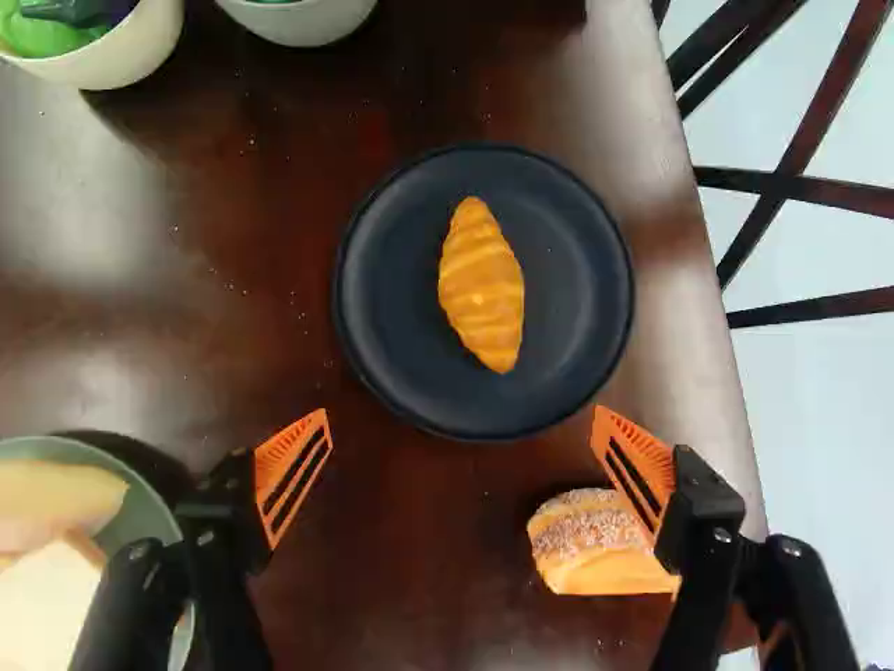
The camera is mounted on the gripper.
Input: How wide is the croissant at (482,287) from the gripper's point of view, in centimeters?
Output: ~6.8 centimeters
Input: nearer the camera? the sugared roll at (594,538) or the dark plate at (384,301)
Output: the sugared roll
Input: How far away does the croissant at (482,287) sit from the point where this was shot, in centimeters?
Output: ~25.1 centimeters
Input: How far would I have to move to get from the sugared roll at (594,538) to the croissant at (482,287) in a straight line, in centimeters?
Output: ~20.0 centimeters
